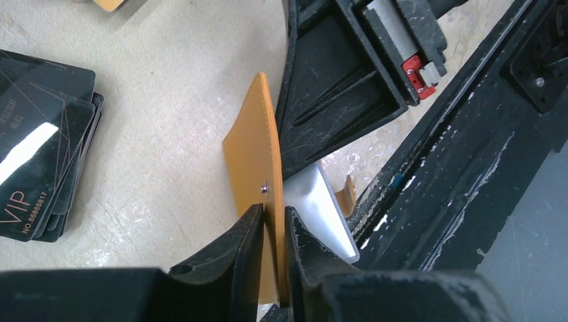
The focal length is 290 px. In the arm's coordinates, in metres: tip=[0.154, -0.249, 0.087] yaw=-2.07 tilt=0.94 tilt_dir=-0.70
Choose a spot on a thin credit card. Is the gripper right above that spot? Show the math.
Thin credit card: at (46, 117)
Where the gripper would land: (251, 201)
Error right in the picture: about -0.125 m
Error up in the picture: about 0.052 m
Picture right, in the arm's axes = (cos(yaw), sin(yaw)) = (cos(-2.07), sin(-2.07)) = (-0.479, -0.878)
Picture up, in the arm's axes = (-sin(yaw), cos(yaw)) = (0.878, -0.479)
Move = error right * picture right + error up * picture up = -0.125 * (-0.479, -0.878) + 0.052 * (0.878, -0.479) = (0.106, 0.085) m
New position = tip + move = (0.154, -0.249) + (0.106, 0.085) = (0.260, -0.164) m
Distance to move = sqrt(0.106^2 + 0.085^2) = 0.136 m
Lined up (within 0.02 m)? 0.136 >= 0.02, so no
